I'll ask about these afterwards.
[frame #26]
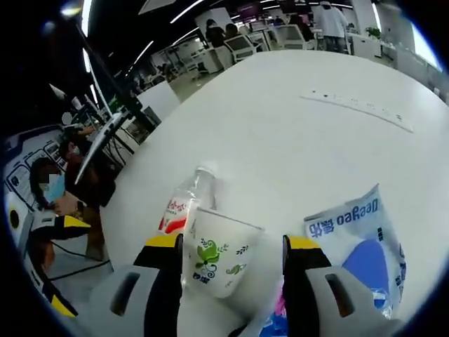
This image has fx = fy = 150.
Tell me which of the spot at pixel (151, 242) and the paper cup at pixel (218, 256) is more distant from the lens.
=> the paper cup at pixel (218, 256)
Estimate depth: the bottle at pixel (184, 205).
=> 158 mm
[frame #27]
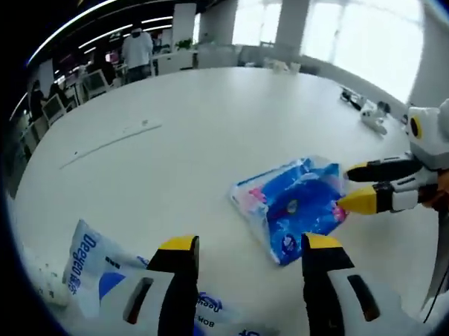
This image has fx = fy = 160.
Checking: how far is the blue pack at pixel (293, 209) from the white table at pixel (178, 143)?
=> 201 mm
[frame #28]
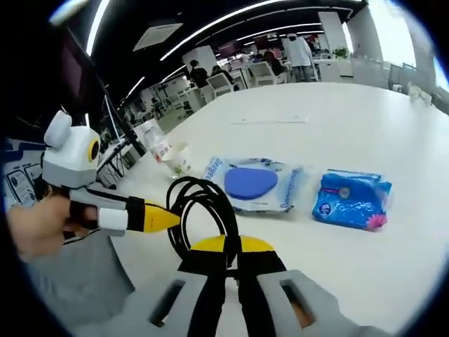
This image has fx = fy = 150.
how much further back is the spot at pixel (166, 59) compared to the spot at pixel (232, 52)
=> 1496 mm
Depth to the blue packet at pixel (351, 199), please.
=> 168 mm
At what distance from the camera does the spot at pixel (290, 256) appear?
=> 162 mm
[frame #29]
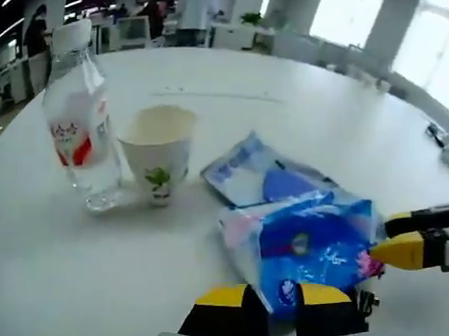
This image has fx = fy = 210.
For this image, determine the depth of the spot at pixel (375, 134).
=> 432 mm
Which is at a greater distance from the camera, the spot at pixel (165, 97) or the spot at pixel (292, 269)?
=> the spot at pixel (165, 97)
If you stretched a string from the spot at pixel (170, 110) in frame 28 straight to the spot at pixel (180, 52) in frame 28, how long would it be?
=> 2472 mm
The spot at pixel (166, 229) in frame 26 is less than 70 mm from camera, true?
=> nope
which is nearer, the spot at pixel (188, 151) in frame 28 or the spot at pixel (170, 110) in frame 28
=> the spot at pixel (188, 151) in frame 28
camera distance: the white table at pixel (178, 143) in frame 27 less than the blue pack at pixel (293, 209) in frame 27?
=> nope
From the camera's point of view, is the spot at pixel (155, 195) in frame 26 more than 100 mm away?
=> yep
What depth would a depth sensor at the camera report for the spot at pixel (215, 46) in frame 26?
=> 2442 mm
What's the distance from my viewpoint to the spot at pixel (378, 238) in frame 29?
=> 157 mm
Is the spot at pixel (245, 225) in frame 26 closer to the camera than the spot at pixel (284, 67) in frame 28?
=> yep
